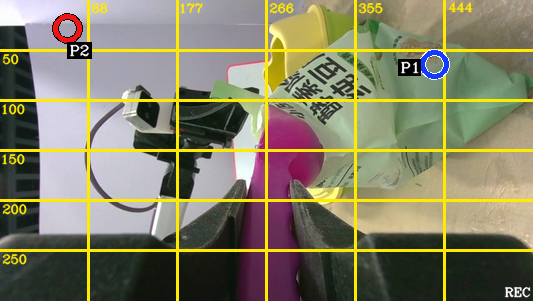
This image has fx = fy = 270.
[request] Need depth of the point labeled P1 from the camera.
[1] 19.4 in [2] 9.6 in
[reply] 2
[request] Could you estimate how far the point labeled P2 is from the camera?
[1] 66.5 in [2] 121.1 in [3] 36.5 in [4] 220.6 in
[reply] 3
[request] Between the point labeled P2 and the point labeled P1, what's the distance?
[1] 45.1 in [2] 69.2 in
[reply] 1
